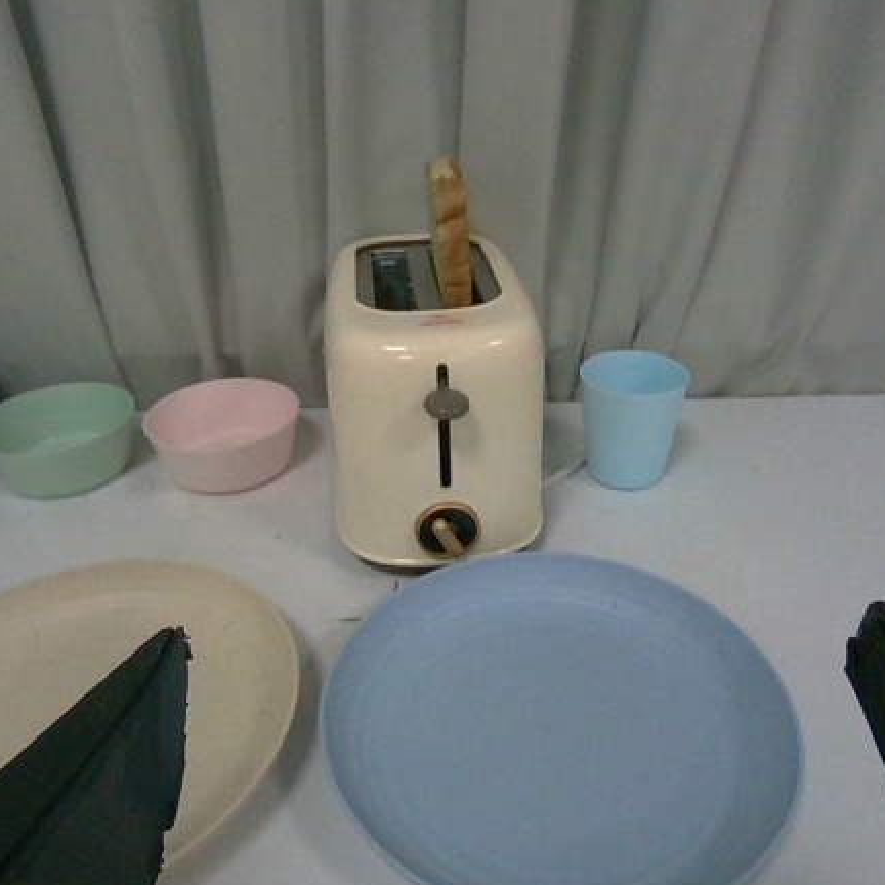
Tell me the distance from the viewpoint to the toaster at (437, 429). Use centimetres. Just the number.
46.6
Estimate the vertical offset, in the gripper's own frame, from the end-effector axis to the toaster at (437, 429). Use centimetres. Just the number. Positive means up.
-15.3
